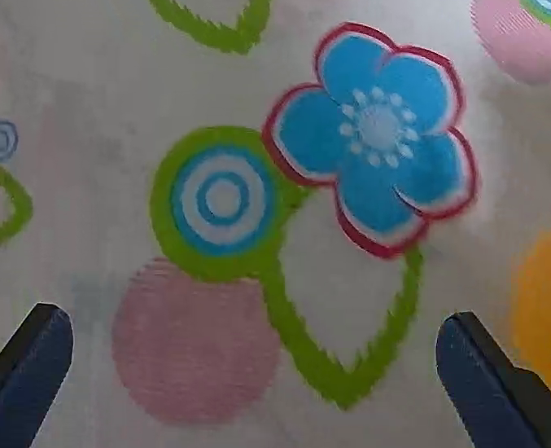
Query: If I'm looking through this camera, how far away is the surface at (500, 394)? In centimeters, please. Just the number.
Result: 8.5
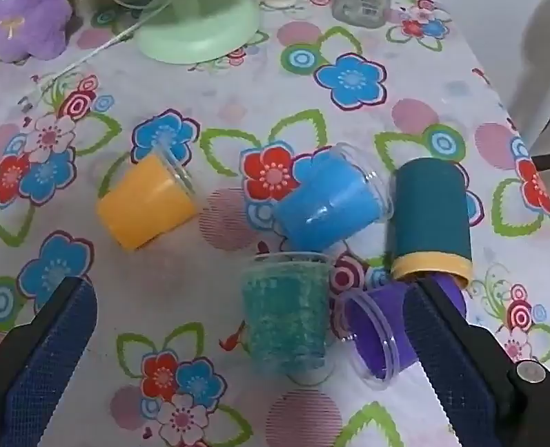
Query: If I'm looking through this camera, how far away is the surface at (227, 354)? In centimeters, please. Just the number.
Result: 33.0
